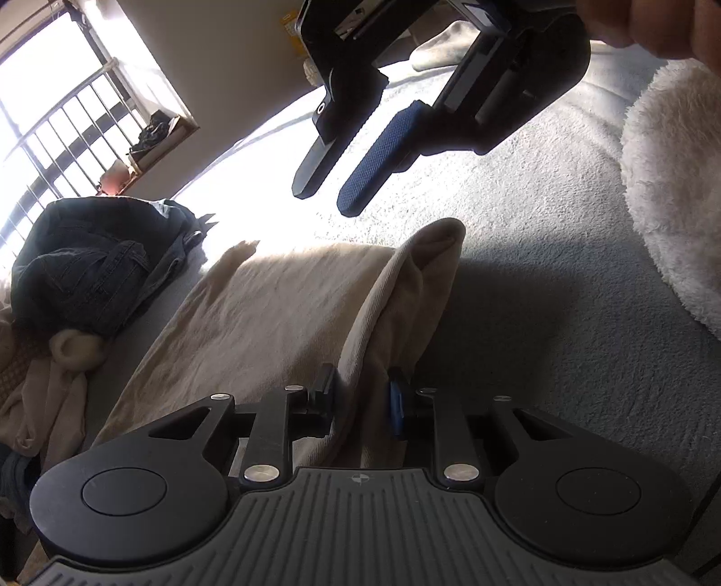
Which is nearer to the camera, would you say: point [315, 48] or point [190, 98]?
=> Point [315, 48], I think.
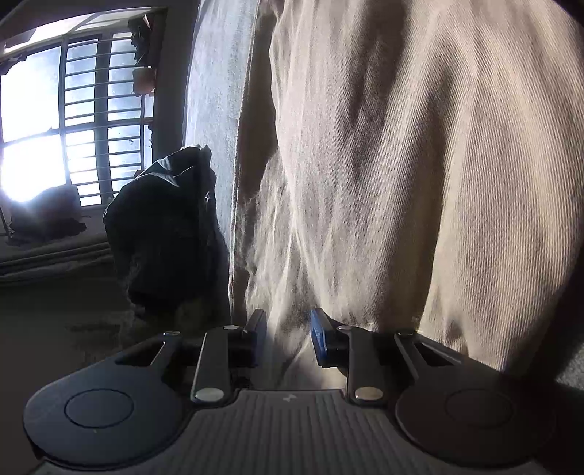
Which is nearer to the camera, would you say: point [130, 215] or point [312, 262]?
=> Point [312, 262], I think.
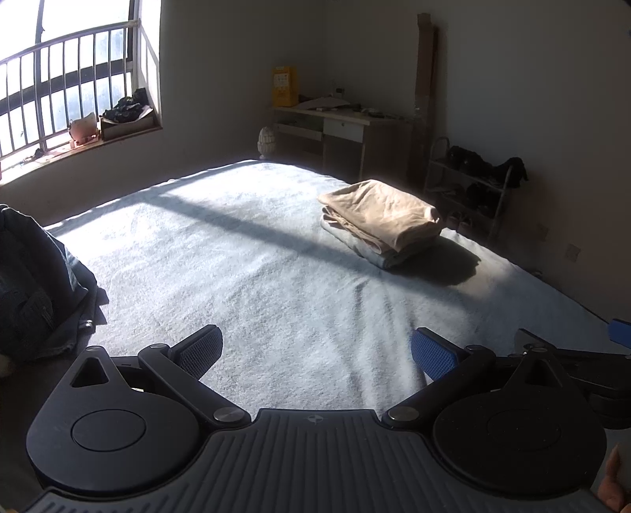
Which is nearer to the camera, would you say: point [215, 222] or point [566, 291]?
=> Point [215, 222], I think.
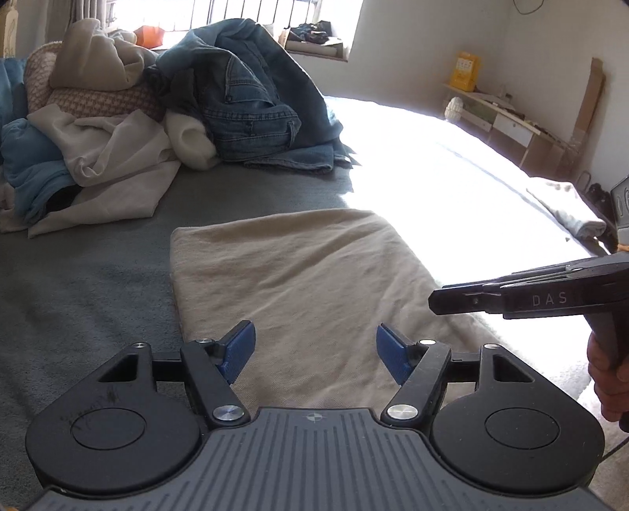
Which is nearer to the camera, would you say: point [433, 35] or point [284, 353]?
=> Point [284, 353], I think.
